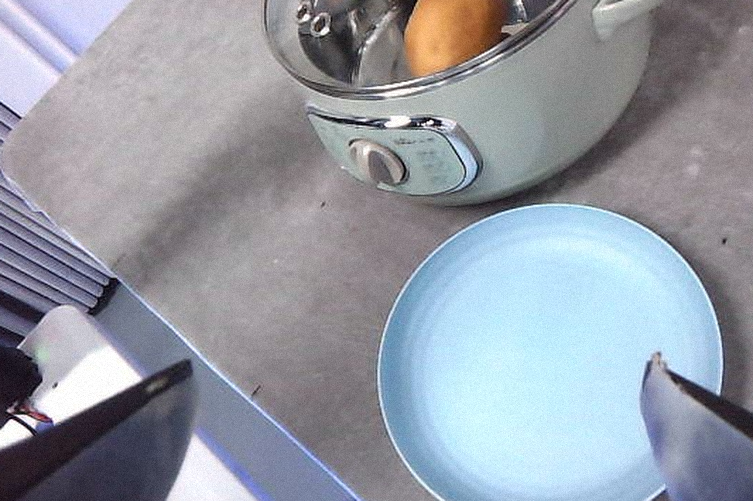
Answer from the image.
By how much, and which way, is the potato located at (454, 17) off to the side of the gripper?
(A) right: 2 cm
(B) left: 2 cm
(A)
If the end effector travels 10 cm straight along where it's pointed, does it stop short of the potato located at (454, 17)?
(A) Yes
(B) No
(A)
